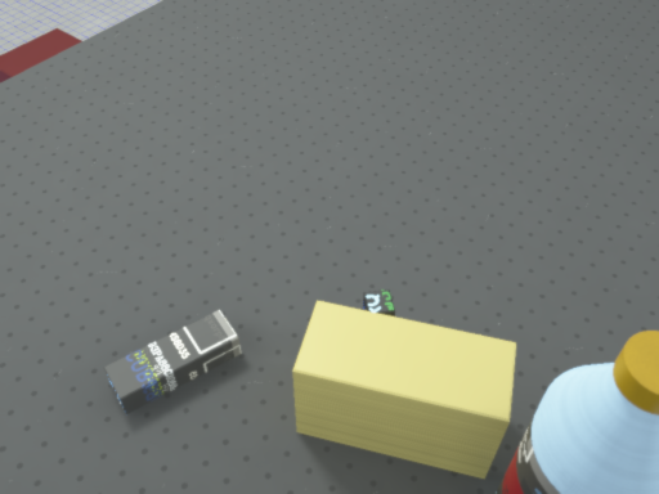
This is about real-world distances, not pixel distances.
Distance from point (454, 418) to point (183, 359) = 18.2 centimetres
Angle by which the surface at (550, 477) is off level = 90 deg
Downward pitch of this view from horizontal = 48 deg
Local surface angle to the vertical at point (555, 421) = 30 deg
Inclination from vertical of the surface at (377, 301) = 90 deg
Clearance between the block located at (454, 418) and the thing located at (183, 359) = 5.4 centimetres
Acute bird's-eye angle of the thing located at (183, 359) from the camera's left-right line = 34 deg
